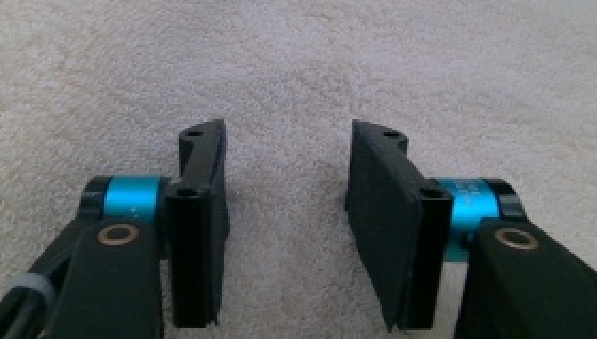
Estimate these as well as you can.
Prompt: Point (549,276) or point (254,62), which one's closer?
Response: Pretty sure it's point (549,276).

Prompt: If I'm looking through this camera, how far away is point (357,13)?
Response: About 17.4 centimetres from the camera.

Prompt: Now determine: point (514,256) or point (288,28), which is farther from the camera?
Response: Point (288,28) is deeper.

Prompt: Compared to point (156,171), how much farther from the lens is point (561,150)?
Response: By about 3.6 centimetres.

Prompt: distance from point (288,28) to point (514,256)?
Response: About 11.6 centimetres apart.

Prompt: Next, the distance between point (561,150) and point (357,13).
Response: The distance is about 8.6 centimetres.

Prompt: How far apart, point to point, are point (254,62) and point (549,276)?
Response: 11.1 centimetres or so.

